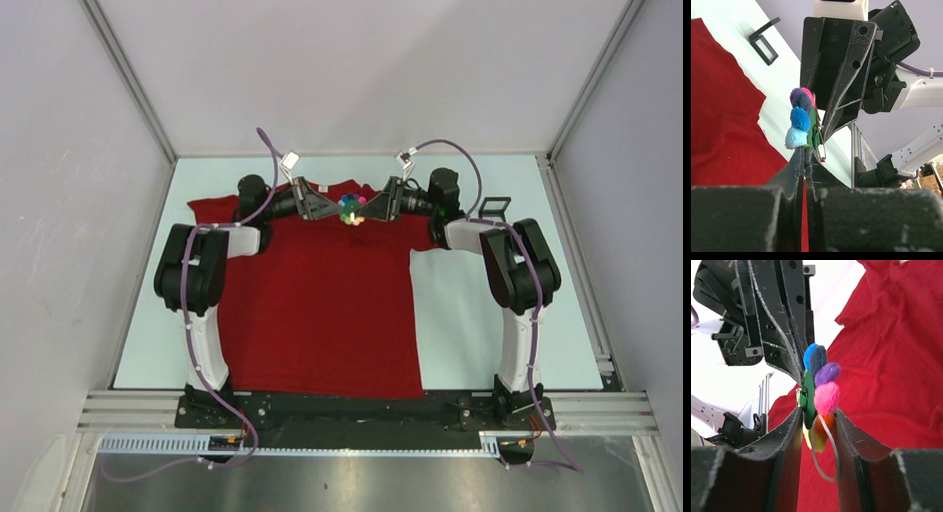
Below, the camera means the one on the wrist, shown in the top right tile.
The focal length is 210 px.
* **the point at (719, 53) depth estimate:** 36cm
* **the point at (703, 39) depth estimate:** 35cm
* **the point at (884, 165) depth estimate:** 61cm
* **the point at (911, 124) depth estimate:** 87cm
